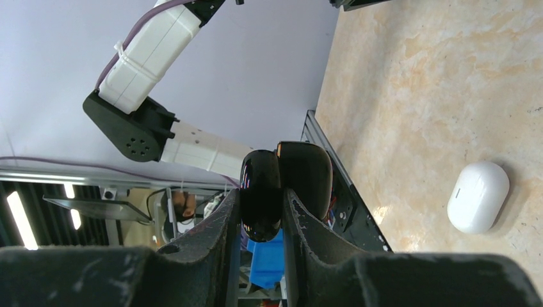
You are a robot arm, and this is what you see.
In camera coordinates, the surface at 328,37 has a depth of 71.7 cm.
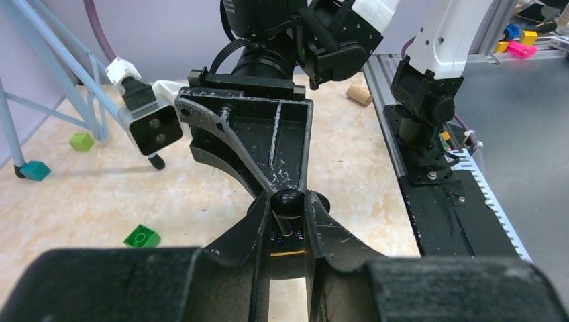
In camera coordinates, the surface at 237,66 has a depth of 25.9 cm.
